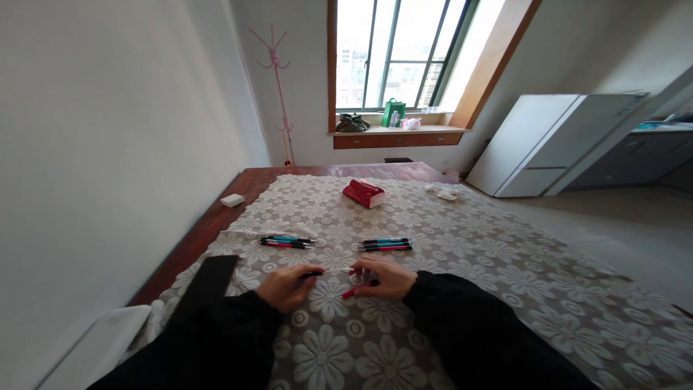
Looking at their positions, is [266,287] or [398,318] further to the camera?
[398,318]

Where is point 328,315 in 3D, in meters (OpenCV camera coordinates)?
(-0.032, 0.277, 0.305)

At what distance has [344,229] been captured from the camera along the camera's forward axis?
1.668 feet

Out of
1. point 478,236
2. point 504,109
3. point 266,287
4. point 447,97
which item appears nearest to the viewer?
point 266,287

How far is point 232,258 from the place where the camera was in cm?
38.8

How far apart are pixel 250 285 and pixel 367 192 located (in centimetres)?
44.7

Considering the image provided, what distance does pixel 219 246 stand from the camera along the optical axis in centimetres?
43.1

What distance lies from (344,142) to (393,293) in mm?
1849

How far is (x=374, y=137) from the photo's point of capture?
6.182 feet

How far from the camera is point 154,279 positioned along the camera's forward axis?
0.352m

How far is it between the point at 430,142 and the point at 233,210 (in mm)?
2103

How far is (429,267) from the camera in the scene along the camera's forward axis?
41.3 centimetres

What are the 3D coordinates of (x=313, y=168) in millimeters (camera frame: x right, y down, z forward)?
(-174, -181, 944)

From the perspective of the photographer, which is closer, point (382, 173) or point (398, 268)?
point (398, 268)

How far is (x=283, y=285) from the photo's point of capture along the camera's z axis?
0.285m

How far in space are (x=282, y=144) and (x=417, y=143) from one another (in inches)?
55.23

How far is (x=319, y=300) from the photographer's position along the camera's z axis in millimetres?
327

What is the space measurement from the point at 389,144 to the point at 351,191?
1.538 m

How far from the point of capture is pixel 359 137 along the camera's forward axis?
73.32 inches

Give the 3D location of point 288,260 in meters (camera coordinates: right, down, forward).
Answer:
(-0.136, 0.201, 0.406)

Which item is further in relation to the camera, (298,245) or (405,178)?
(405,178)

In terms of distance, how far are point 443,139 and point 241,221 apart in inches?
87.43

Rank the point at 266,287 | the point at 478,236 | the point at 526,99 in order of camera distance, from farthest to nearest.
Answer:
the point at 526,99 → the point at 478,236 → the point at 266,287
